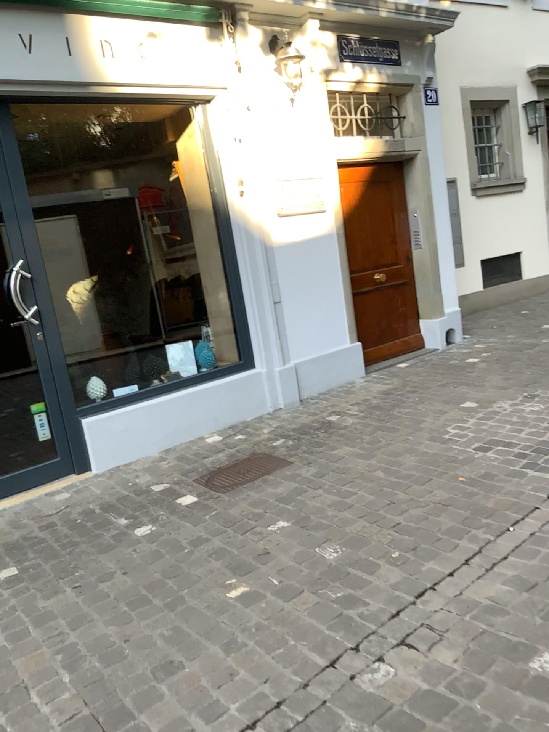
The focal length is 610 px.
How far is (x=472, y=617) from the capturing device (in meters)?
1.97

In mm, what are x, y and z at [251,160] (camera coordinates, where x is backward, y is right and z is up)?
(-4512, -159, 1462)

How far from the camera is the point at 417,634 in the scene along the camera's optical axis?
1.93m

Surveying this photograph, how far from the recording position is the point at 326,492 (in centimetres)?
310

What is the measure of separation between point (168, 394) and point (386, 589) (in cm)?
243

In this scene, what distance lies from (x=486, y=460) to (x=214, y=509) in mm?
1412

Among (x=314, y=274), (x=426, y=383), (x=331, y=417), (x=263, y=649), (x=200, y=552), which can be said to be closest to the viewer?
(x=263, y=649)

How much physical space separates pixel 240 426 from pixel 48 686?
2599 mm

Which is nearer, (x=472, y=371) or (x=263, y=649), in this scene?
(x=263, y=649)

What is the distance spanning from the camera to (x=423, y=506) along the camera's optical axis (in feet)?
9.09

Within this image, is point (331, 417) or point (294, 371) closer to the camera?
point (331, 417)

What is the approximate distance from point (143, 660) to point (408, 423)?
232 cm

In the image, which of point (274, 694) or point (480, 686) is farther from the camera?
point (274, 694)

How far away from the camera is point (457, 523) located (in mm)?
2568

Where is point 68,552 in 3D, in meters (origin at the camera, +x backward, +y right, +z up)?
(-2.86, -0.96, -0.91)

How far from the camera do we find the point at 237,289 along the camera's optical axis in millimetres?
4715

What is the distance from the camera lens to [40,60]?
3572 millimetres

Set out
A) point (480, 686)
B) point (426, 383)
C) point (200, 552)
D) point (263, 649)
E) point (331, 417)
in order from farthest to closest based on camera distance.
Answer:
1. point (426, 383)
2. point (331, 417)
3. point (200, 552)
4. point (263, 649)
5. point (480, 686)

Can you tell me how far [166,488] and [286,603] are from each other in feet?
4.60

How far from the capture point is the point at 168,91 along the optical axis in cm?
412

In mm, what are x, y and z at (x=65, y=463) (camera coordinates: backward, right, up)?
(-4020, -1365, -693)

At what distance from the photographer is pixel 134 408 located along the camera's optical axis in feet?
13.5

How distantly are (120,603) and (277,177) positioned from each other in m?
3.32
